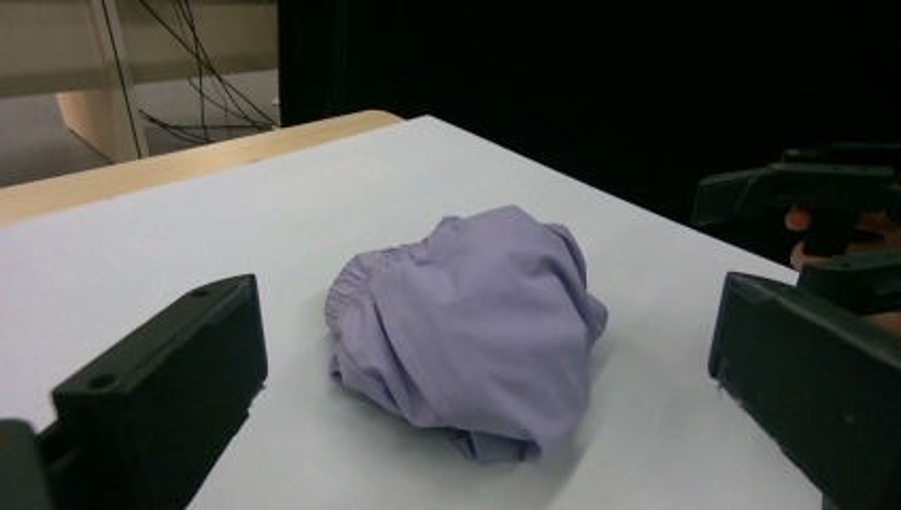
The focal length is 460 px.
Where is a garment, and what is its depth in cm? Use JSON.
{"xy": [468, 319], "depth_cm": 21.4}
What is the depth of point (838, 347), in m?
0.061
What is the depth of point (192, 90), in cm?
220.3
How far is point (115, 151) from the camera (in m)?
1.604
